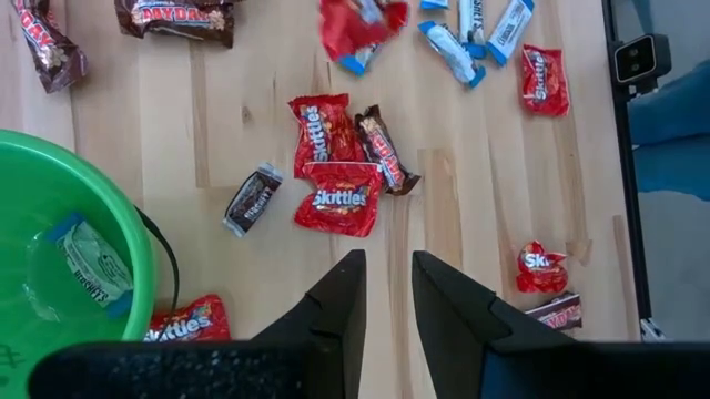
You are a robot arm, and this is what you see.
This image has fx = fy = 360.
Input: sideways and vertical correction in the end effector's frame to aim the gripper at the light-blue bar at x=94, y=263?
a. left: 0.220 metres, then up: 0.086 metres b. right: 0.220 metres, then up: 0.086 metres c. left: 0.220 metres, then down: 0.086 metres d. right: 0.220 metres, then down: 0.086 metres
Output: c. left: 0.220 metres, then down: 0.086 metres
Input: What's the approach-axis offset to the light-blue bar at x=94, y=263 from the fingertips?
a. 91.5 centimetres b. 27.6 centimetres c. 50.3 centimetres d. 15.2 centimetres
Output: d. 15.2 centimetres
